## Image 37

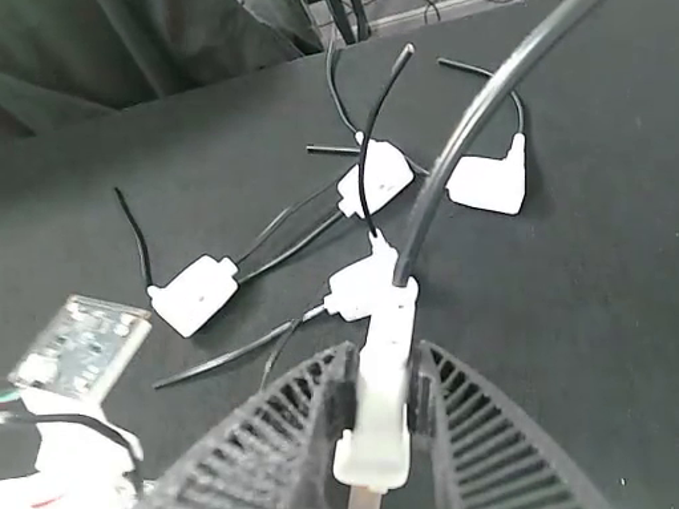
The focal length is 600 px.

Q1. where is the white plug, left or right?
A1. left

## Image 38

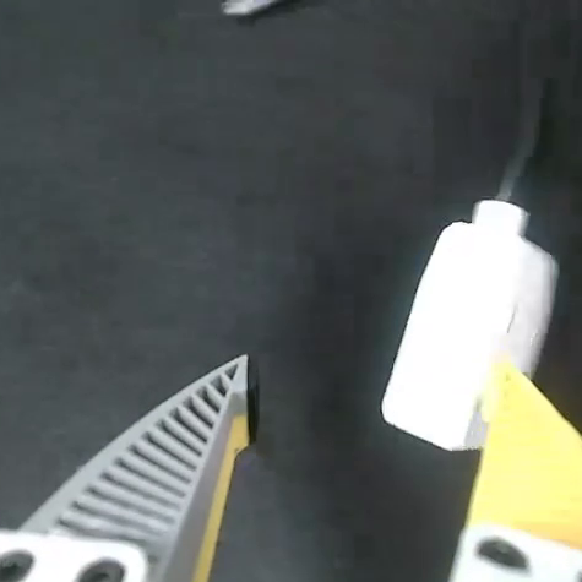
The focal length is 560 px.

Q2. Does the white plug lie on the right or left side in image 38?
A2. right

